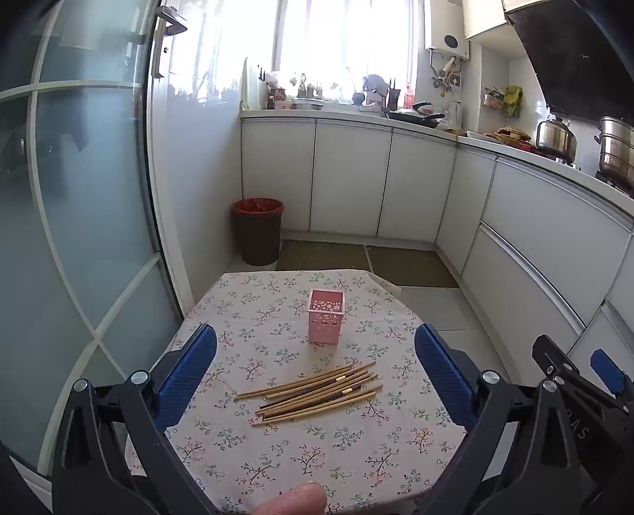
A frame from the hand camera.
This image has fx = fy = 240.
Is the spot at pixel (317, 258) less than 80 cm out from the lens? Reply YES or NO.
NO.
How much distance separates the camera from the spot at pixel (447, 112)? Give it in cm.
135.1 cm.
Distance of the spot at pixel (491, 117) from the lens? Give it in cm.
114.6 cm.
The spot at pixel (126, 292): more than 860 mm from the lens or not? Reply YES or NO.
NO.
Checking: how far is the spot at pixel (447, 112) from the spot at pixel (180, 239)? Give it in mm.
1829 mm.
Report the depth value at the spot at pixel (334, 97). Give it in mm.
1533 mm.
